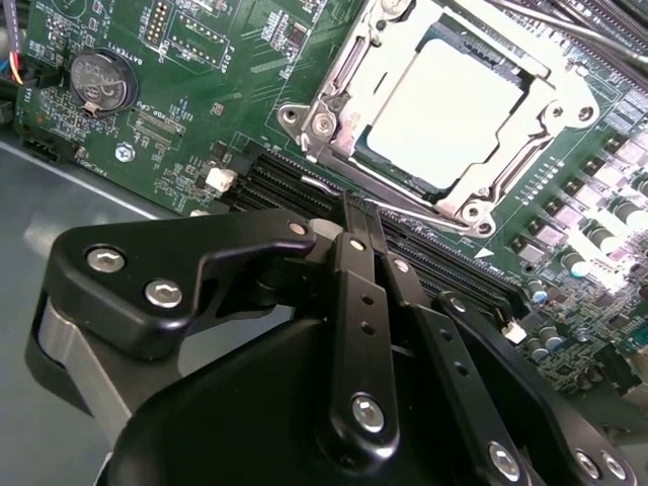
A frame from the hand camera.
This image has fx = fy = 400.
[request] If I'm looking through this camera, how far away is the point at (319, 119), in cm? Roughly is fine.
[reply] Approximately 15 cm.
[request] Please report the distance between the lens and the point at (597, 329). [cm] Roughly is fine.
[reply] Approximately 20 cm.
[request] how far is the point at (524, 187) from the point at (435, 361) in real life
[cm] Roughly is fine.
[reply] Approximately 11 cm.
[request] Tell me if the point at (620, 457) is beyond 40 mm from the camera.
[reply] Yes.
